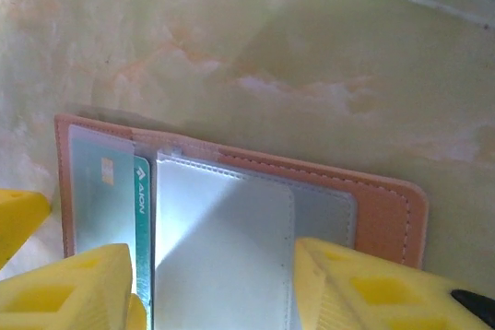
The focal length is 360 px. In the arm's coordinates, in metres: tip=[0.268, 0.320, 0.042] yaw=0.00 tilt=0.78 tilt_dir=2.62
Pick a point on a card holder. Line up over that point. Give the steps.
Card holder: at (386, 213)
Where the gripper would land: (259, 230)
Offset right in the image ≈ 0.035 m
Offset up in the image ≈ 0.011 m
Image right, in the arm's axes = (cos(yaw), sin(yaw)) = (cos(0.00), sin(0.00)) = (1.000, 0.000)
Image up, in the arm's axes = (-sin(yaw), cos(yaw)) = (0.000, 1.000)
Move = offset right × image right + offset up × image up = 0.035 × (1.000, 0.000) + 0.011 × (0.000, 1.000) = (0.035, 0.011) m
Goal = tip + move = (0.268, 0.320) + (0.035, 0.011) = (0.303, 0.331) m
Distance to move = √(0.035² + 0.011²) = 0.037 m
Lined up already (within 0.02 m)? 0.037 ≥ 0.02, so no
